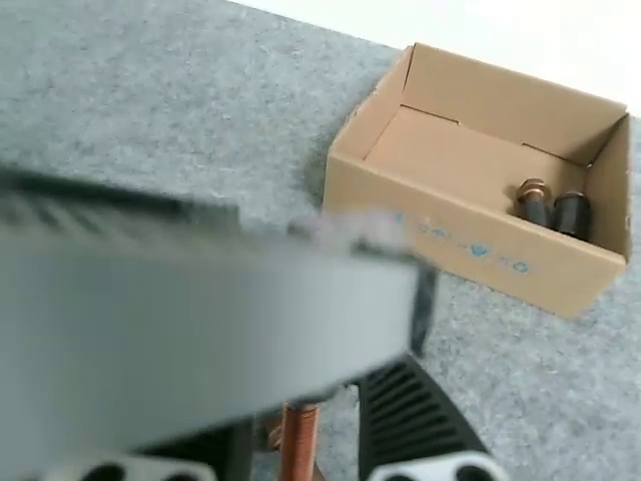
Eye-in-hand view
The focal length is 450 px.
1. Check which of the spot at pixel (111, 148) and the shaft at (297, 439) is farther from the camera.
The spot at pixel (111, 148) is the farther one.
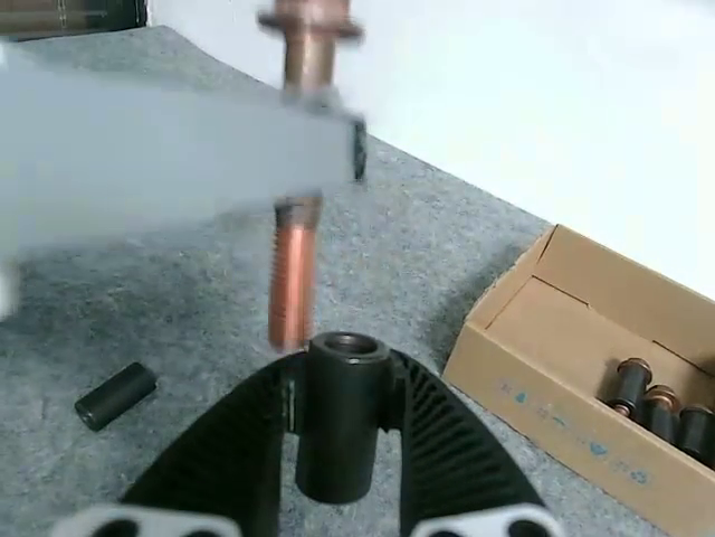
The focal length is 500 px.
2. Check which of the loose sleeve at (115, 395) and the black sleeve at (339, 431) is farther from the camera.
The loose sleeve is the farther one.
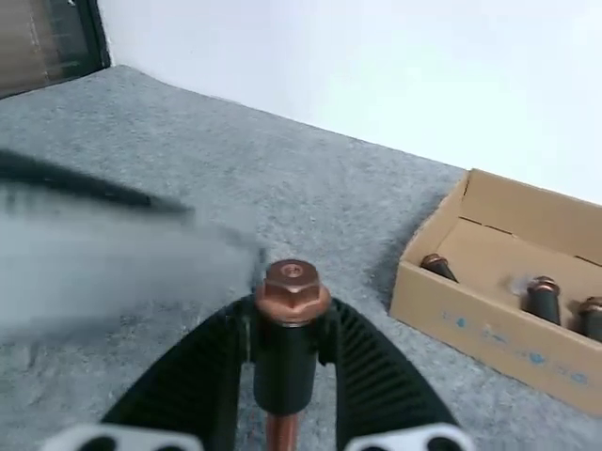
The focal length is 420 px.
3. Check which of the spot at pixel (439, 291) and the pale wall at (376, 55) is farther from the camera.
The pale wall at (376, 55) is the farther one.
